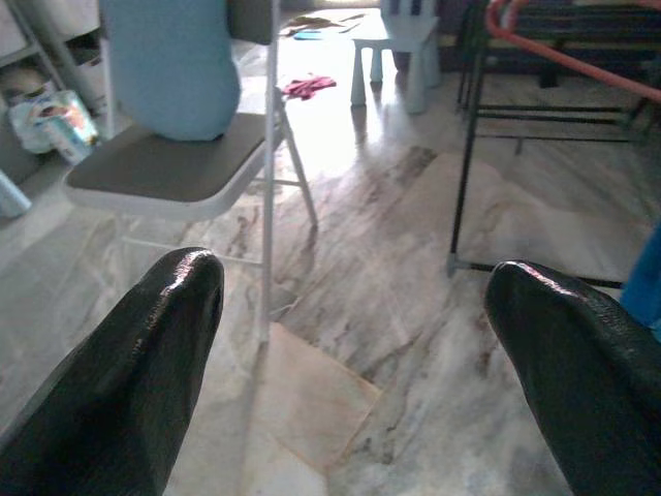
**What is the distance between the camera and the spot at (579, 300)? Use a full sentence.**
The distance from the camera to the spot at (579, 300) is 7.5 centimeters.

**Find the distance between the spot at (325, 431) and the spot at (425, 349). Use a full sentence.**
The straight-line distance between the spot at (325, 431) and the spot at (425, 349) is 28.9 centimeters.

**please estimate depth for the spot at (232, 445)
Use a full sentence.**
Looking through the camera, the spot at (232, 445) is about 86.2 centimeters away.

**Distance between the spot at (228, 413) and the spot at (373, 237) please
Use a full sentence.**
A straight line from the spot at (228, 413) to the spot at (373, 237) would be 61.9 centimeters long.

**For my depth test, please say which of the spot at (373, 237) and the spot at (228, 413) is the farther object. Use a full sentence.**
Of the spot at (373, 237) and the spot at (228, 413), the more remote from the camera is the spot at (373, 237).

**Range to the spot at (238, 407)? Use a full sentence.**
The spot at (238, 407) lies at roughly 91.6 centimeters from the camera.

